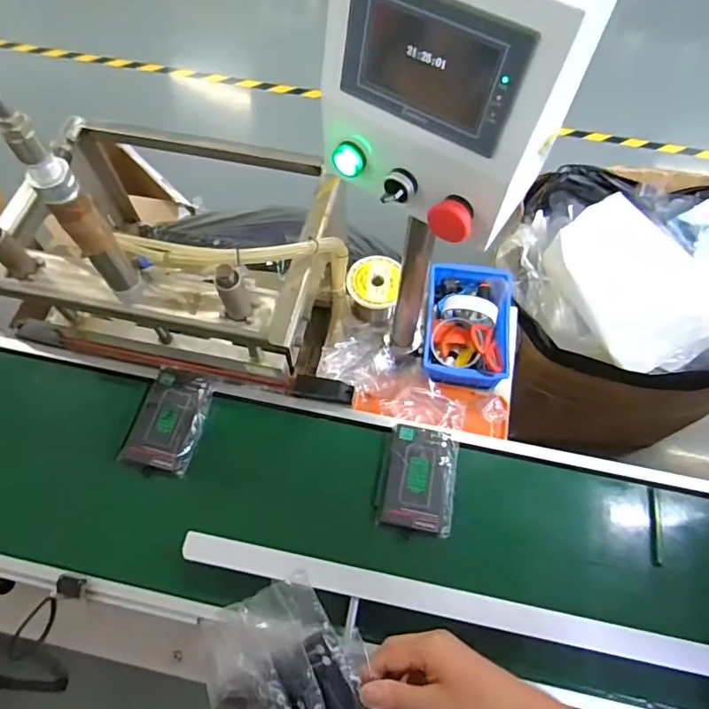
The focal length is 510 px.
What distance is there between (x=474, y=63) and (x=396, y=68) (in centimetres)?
6.2

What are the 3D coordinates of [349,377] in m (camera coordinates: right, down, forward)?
(-0.008, 0.036, 0.812)

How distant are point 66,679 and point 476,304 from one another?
1.309 meters

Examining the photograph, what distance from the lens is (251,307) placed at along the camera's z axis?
1.877 feet

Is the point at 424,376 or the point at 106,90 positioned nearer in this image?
the point at 424,376

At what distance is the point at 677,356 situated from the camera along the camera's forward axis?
40.89 inches

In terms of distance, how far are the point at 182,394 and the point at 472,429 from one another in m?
0.442

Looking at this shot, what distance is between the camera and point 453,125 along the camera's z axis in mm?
380

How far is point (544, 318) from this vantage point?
3.411 feet

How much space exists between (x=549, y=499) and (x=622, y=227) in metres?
0.647

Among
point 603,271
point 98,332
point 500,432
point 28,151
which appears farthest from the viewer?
point 603,271

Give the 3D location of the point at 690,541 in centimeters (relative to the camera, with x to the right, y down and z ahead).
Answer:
(42.4, 23.5, 64.2)

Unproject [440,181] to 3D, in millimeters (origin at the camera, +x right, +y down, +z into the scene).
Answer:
(74, -148, 434)

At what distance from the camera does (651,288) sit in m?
1.031

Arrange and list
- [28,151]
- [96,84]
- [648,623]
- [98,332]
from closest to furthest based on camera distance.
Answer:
1. [28,151]
2. [648,623]
3. [98,332]
4. [96,84]

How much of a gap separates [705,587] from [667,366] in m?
0.540

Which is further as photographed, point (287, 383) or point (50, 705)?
point (50, 705)

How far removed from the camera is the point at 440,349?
2.664ft

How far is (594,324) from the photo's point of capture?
1005 mm

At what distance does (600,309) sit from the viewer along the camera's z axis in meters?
0.998

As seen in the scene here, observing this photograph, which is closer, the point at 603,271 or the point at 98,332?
the point at 98,332

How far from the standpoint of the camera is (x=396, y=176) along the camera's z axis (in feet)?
1.447

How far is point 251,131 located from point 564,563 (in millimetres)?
2079
